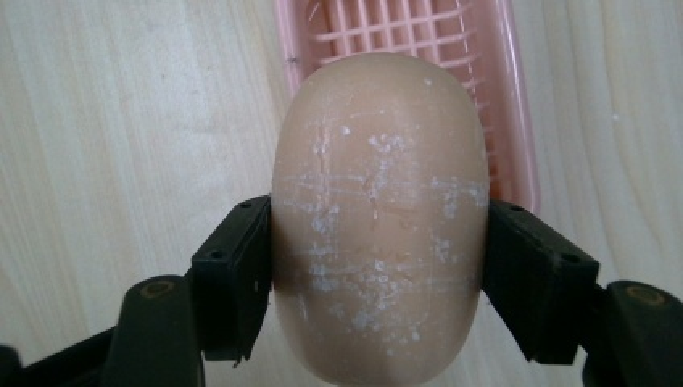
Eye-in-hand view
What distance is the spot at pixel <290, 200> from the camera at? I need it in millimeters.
Maybe 80 millimeters.
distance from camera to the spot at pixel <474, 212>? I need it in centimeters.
Looks like 8.1 centimeters.
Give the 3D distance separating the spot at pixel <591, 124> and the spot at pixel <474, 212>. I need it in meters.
Roughly 0.120 meters.
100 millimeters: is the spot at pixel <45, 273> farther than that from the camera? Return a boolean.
True
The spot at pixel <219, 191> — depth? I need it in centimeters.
Maybe 16.3 centimeters.
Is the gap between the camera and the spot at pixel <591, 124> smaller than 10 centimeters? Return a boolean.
False
